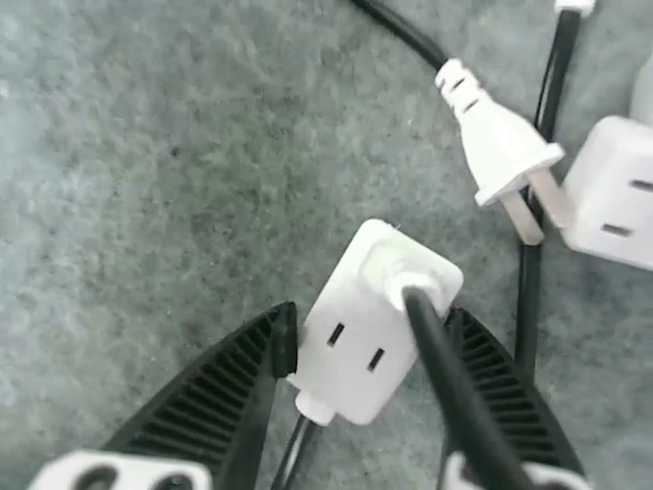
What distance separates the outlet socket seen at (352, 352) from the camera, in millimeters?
125
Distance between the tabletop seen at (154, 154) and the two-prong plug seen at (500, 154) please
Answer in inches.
4.1
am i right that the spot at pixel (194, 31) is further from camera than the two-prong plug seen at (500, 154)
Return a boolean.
true
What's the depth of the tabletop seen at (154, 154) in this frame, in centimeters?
15.0
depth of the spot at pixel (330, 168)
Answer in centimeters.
14.2
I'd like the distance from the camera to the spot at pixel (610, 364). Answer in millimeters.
132
